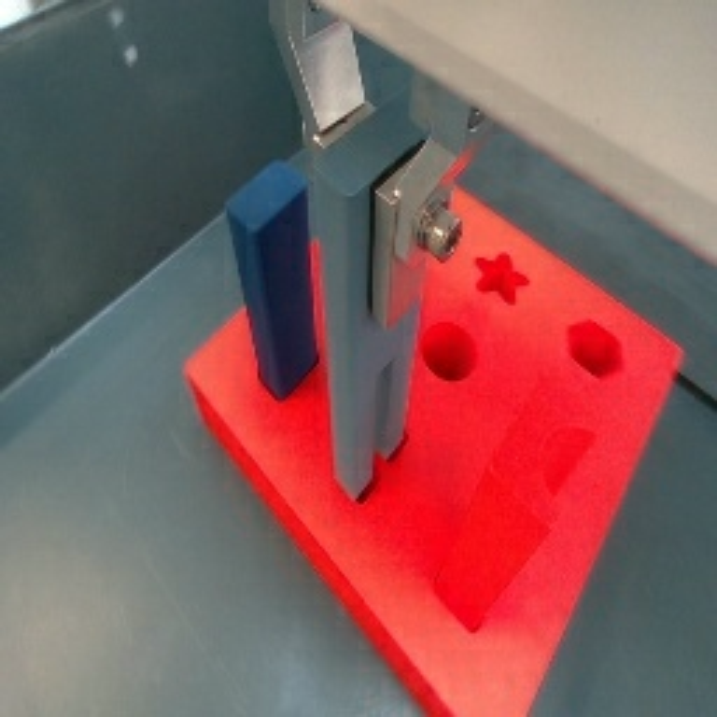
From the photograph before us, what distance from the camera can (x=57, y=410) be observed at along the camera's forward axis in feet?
1.024

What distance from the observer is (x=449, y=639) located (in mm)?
204

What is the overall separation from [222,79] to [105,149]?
0.355 ft

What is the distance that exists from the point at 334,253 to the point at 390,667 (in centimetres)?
19.0

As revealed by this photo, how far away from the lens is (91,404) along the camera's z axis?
314mm

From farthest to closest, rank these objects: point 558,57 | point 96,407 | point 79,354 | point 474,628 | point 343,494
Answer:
point 79,354 → point 96,407 → point 343,494 → point 474,628 → point 558,57

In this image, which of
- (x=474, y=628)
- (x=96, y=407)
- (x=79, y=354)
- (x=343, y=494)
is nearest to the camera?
(x=474, y=628)

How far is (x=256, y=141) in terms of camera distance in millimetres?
413

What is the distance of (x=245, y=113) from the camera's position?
395mm

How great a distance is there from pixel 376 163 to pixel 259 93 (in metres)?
0.326

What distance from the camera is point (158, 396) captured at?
319mm

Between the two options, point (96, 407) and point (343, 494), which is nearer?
point (343, 494)

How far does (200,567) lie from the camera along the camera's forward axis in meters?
0.266

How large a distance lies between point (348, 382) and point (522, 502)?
0.230 feet

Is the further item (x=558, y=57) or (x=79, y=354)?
(x=79, y=354)

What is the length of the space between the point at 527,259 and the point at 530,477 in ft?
0.707

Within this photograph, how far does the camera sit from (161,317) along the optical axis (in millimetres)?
352

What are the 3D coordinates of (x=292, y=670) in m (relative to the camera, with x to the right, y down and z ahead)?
(-0.032, 0.130, 0.242)

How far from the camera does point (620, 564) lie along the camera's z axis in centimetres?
27.0

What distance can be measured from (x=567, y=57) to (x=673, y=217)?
23 mm

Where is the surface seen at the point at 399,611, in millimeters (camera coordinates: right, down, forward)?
(23, 91, 209)

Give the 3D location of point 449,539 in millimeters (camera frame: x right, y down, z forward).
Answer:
(51, 70, 225)

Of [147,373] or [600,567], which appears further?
[147,373]
